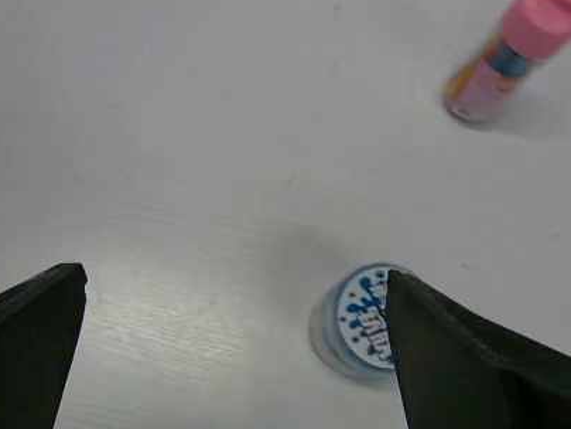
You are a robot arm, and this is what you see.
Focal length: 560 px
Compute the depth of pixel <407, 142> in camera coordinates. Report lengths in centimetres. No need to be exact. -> 44 cm.
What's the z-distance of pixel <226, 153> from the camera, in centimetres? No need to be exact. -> 41 cm.
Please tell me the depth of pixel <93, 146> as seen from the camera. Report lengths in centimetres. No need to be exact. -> 40 cm.
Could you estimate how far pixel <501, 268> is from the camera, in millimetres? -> 415 mm.
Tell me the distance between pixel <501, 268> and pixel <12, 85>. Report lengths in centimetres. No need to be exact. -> 39 cm.
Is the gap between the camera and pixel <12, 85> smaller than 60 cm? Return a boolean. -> True
